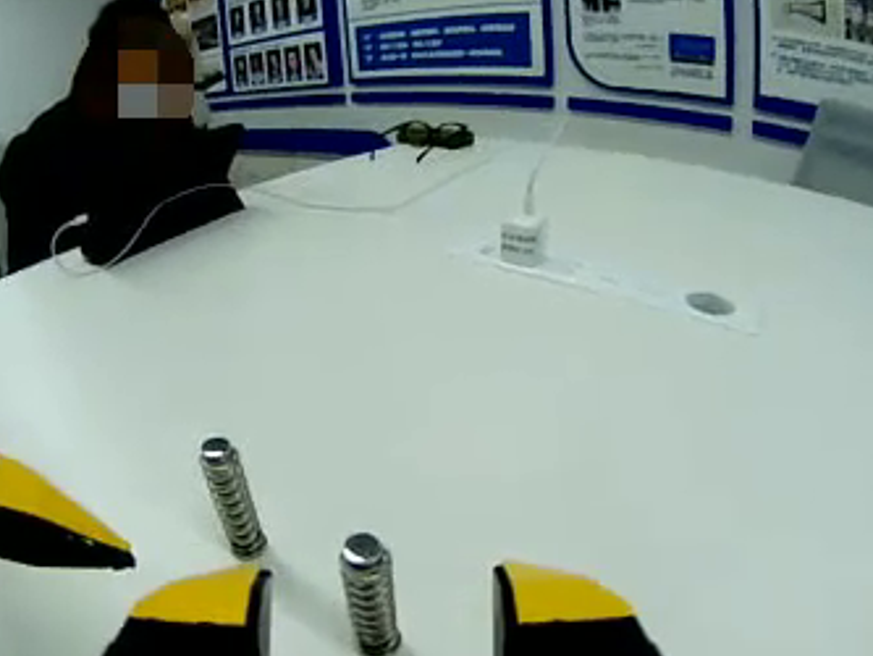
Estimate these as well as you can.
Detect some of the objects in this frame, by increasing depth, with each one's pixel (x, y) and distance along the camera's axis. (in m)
1. metal spring: [221, 468]; 0.194 m
2. white power adapter: [523, 237]; 0.461 m
3. black eyeglasses: [423, 135]; 1.041 m

